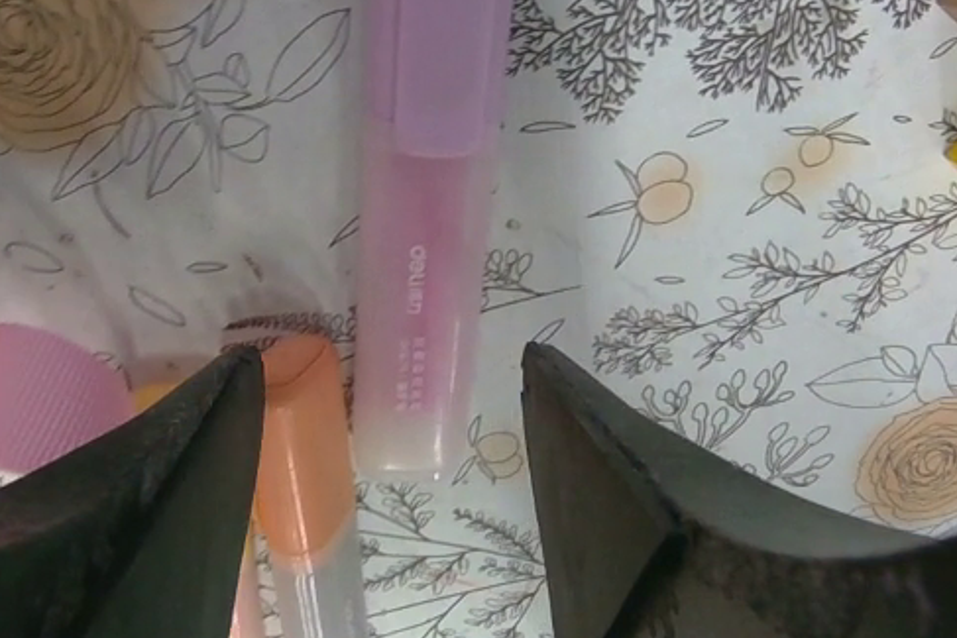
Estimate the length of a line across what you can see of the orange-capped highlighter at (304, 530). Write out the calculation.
Physical span ≈ 1.9 cm
Edges: (265, 535), (353, 526)
Apparent span = √((353 - 265)² + (535 - 526)²) = 88 px
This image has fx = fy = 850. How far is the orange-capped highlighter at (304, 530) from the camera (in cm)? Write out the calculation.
Depth = focal length · physical span / apparent span = 850 · 1.9 / 88 = 18.4 cm
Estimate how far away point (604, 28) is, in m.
0.15
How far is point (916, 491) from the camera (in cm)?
20.6
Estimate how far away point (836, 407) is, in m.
0.19
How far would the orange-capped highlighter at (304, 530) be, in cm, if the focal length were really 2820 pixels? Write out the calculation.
Depth = focal length · physical span / apparent span = 2820 · 1.9 / 88 = 60.9 cm
